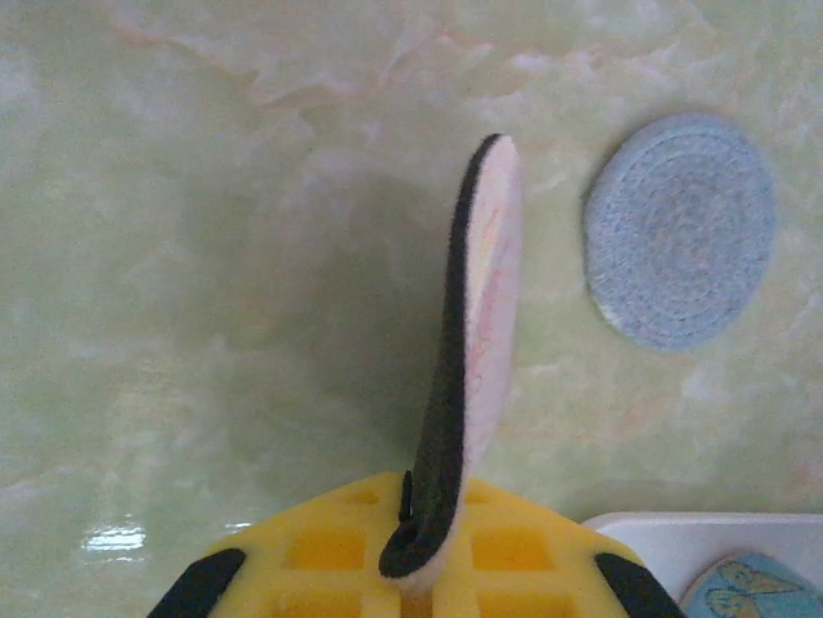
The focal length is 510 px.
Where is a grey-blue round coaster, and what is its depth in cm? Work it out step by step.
Location: (682, 209)
Opposite edges: (680, 115), (680, 349)
Size in the image = 349 − 115 = 234 px
Real size ≈ 10.6 cm
Distance from the camera = focal length × real size ÷ size in the image = 510 × 10.6 ÷ 234 = 23.1 cm
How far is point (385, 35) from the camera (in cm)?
17.2
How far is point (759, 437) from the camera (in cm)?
28.0
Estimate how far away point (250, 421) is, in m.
0.186
